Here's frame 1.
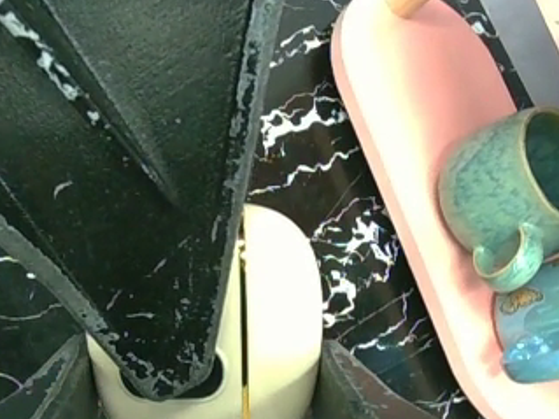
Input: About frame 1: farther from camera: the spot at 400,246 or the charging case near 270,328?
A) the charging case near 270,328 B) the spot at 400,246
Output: B) the spot at 400,246
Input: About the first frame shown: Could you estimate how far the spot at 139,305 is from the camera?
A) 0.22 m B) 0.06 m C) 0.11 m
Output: C) 0.11 m
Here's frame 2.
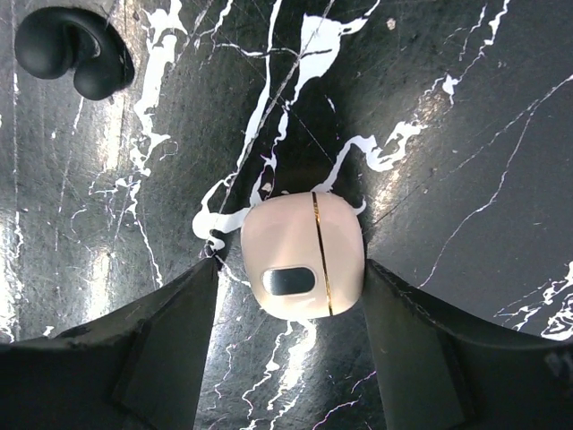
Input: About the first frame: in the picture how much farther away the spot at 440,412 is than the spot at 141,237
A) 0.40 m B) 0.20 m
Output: A) 0.40 m
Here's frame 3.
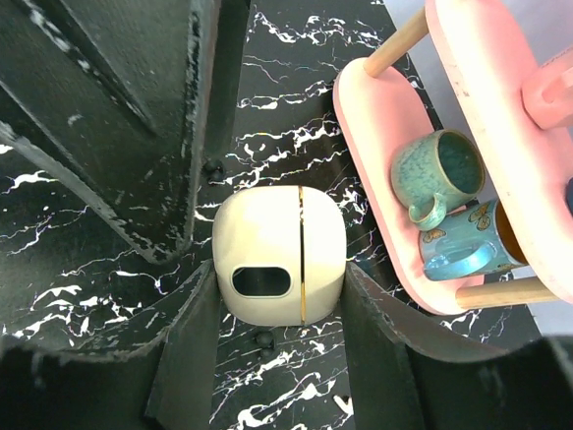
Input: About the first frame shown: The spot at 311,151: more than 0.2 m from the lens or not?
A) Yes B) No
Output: A) Yes
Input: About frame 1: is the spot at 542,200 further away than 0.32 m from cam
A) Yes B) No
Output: A) Yes
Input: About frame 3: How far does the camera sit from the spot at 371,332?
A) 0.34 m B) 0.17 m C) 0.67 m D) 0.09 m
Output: D) 0.09 m
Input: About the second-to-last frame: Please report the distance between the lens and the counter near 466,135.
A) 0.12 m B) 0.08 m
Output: A) 0.12 m
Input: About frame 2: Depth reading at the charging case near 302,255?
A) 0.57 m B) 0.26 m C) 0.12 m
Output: C) 0.12 m
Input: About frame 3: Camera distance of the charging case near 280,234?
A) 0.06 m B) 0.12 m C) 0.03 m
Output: B) 0.12 m
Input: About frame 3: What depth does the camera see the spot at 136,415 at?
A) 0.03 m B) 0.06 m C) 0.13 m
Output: B) 0.06 m
